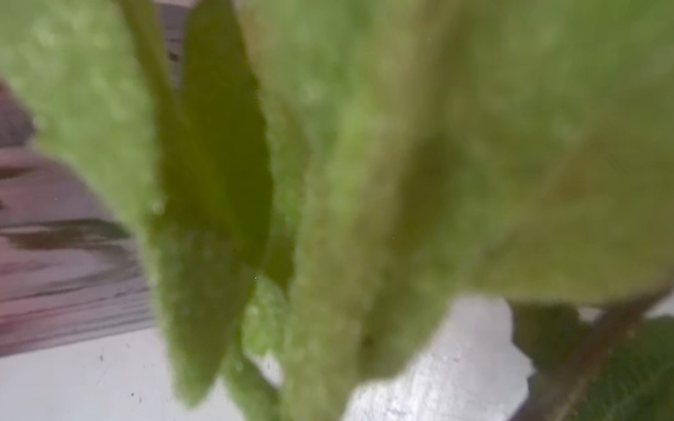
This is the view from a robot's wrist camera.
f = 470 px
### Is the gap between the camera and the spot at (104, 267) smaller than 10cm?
no

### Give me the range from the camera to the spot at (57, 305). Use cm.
Approximately 11.8cm.

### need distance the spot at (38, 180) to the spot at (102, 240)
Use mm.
That's roughly 23mm.

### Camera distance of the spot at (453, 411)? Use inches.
Roughly 6.5in from the viewpoint.

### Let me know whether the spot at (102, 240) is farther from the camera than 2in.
yes

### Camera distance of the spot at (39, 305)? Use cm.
The spot at (39, 305) sits about 11.4cm away.

